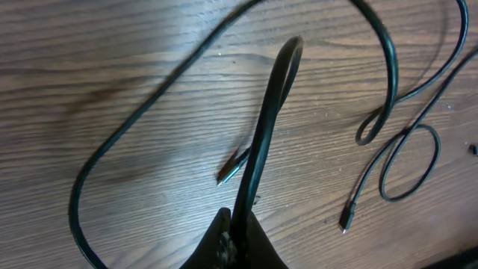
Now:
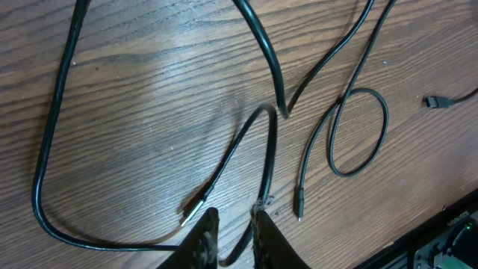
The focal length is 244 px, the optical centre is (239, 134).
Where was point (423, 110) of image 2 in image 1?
[468, 156]
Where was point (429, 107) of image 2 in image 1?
[474, 154]
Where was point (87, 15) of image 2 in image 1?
[242, 17]
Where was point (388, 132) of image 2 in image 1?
[434, 169]
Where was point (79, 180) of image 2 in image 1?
[187, 154]
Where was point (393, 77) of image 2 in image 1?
[451, 121]
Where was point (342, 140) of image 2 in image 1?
[395, 168]
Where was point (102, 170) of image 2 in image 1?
[207, 150]
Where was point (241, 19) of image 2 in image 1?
[352, 46]
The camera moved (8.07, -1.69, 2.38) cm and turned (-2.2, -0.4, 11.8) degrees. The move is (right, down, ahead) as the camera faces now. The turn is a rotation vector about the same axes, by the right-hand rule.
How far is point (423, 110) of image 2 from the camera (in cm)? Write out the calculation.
Match in image 1: (468, 156)
Lens distortion: small
Without the rotation = (468, 156) rotated by (2.2, 0.4, -11.8) degrees = (470, 99)
Shift in x = 470 - 423 = 47 px
Pixels from centre = 470 - 239 = 231 px
Depth = (focal length * move right - pixels from centre * move ahead) / shift = (244 * 8.07 - 231 * 2.38) / 47 = (1969.08 - 549.78) / 47 = 1419.3 / 47 = 30.2 cm
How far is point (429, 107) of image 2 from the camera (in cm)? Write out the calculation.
Match in image 1: (474, 154)
Lens distortion: small
Without the rotation = (474, 154) rotated by (2.2, 0.4, -11.8) degrees = (476, 96)
Shift in x = 476 - 429 = 47 px
Pixels from centre = 476 - 239 = 237 px
Depth = (focal length * move right - pixels from centre * move ahead) / shift = (244 * 8.07 - 237 * 2.38) / 47 = (1969.08 - 564.06) / 47 = 1405.02 / 47 = 29.9 cm
